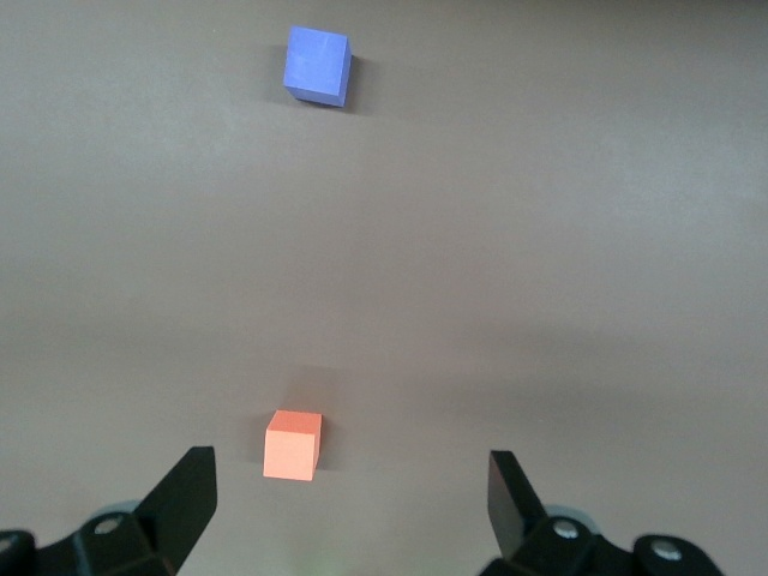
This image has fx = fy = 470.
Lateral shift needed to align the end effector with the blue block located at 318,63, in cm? Left: 5.8 cm.
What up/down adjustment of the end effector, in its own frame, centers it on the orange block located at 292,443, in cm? Down: 17.5 cm.
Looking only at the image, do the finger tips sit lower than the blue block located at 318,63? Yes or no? Yes.
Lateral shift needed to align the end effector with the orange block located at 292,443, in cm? Left: 10.2 cm.
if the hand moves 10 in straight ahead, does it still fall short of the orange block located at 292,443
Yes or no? Yes.
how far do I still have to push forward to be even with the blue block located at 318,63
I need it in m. 0.355 m.
